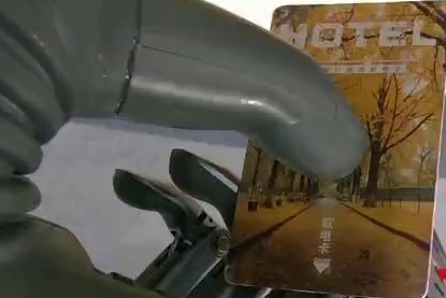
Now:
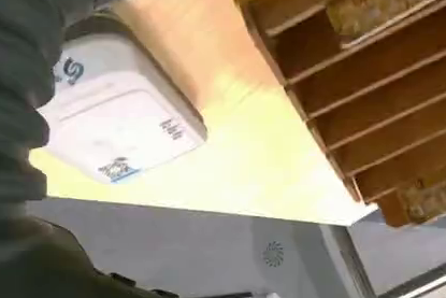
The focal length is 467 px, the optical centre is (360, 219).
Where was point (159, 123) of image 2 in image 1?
out of view
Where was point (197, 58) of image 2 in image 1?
out of view
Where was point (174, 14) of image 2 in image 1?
out of view
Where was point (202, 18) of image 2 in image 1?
out of view
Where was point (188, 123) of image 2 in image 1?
out of view
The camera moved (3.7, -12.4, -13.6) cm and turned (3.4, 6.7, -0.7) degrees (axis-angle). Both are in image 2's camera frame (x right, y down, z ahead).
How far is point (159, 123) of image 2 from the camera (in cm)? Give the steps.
Same point in image 1: out of view, so can't triangulate
Depth ≈ 30.4 cm
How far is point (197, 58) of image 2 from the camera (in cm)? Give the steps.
Same point in image 1: out of view, so can't triangulate
Depth ≈ 31.1 cm
